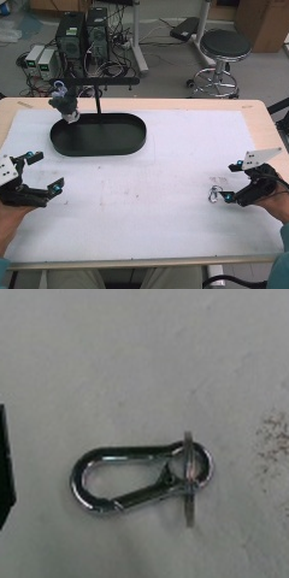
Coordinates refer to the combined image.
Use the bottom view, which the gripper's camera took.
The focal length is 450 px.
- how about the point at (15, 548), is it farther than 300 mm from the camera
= Nope
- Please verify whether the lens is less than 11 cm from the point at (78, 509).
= Nope
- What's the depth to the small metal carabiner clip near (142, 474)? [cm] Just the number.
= 15.8
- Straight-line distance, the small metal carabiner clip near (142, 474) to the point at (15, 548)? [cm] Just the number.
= 4.8
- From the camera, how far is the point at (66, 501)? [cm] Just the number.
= 15.5
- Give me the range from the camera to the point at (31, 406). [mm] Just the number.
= 168
